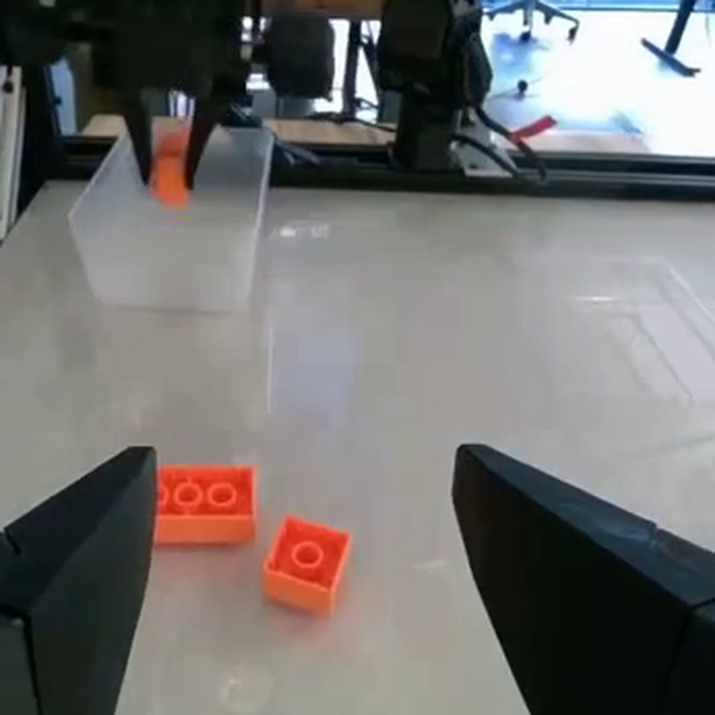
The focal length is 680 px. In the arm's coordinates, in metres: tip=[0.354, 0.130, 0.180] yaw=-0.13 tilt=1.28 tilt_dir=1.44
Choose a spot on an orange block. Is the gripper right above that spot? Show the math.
Orange block: pixel (311, 548)
Where the gripper would land: below the image
Gap right in the image ≈ 0.010 m
Gap up in the image ≈ 0.111 m
Image right, in the arm's axes = (cos(yaw), sin(yaw)) = (cos(-0.13), sin(-0.13)) = (0.992, -0.130)
Image up, in the arm's axes = (-sin(yaw), cos(yaw)) = (0.130, 0.992)
Move = gap right * image right + gap up * image up = 0.010 * (0.992, -0.130) + 0.111 * (0.130, 0.992) = (0.024, 0.109) m
New position = tip + move = (0.354, 0.130) + (0.024, 0.109) = (0.378, 0.239) m
Length of the move = sqrt(0.024^2 + 0.109^2) = 0.112 m
Lined up (within 0.02 m)? 0.112 >= 0.02, so no
